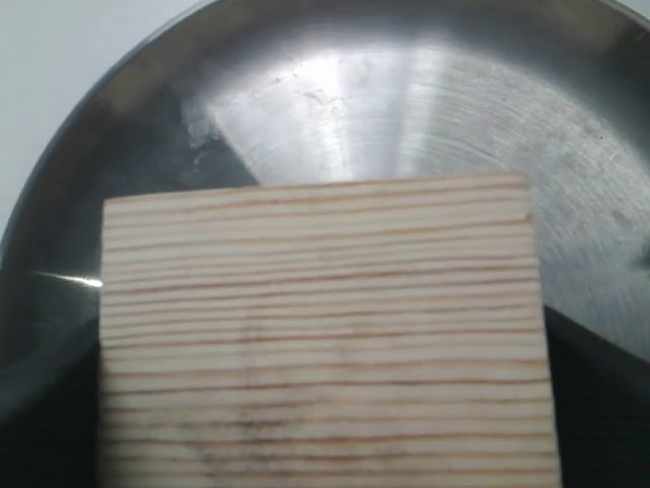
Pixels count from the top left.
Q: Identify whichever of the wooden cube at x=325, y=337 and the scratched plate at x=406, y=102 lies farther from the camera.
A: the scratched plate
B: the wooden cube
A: A
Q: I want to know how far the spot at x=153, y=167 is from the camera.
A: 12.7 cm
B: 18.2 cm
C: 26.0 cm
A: B
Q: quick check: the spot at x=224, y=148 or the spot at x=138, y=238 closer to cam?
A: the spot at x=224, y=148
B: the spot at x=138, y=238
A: B
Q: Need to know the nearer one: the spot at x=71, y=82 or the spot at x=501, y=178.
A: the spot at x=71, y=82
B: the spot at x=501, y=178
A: B
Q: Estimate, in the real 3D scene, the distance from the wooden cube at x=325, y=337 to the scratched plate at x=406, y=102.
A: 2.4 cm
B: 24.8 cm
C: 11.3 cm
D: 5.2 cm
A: C
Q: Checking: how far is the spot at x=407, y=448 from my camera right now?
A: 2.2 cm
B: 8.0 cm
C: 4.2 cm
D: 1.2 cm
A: B
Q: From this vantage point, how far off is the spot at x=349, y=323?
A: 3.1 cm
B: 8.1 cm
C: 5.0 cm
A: B
